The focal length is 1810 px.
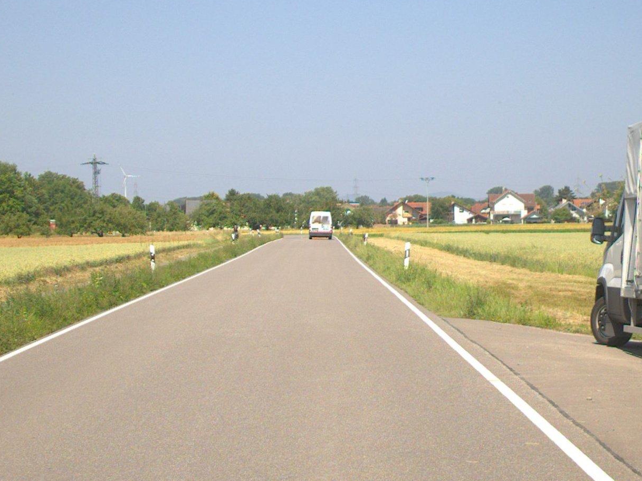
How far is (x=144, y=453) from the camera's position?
11.8 m

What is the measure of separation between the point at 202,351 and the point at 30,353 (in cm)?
237

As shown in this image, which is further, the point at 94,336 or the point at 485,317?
the point at 485,317

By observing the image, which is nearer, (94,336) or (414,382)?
(414,382)

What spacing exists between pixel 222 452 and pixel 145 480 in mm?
1177

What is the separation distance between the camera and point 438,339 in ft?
75.0

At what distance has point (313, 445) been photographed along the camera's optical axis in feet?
39.4

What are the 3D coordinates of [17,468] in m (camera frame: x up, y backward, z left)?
(-1.41, -11.30, 1.90)

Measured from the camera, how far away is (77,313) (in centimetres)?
2874

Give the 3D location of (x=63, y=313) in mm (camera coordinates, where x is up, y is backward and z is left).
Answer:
(-1102, -27549, 3923)

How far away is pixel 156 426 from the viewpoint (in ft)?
43.4

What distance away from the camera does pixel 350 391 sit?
15754mm

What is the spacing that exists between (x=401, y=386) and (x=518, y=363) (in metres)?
3.13

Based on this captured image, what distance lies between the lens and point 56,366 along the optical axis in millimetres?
19528

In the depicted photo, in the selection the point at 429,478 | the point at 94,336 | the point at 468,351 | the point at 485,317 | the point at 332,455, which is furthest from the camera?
the point at 485,317

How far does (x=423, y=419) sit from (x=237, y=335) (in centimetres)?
995

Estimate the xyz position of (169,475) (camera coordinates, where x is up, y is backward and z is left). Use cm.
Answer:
(-139, -1072, 90)

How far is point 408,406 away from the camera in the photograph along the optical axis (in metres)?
14.6

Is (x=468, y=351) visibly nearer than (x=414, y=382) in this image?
No

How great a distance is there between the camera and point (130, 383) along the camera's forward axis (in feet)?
55.8

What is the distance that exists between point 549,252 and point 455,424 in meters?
61.2

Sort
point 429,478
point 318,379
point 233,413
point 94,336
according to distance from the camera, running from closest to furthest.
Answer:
1. point 429,478
2. point 233,413
3. point 318,379
4. point 94,336

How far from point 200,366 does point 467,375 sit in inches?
119
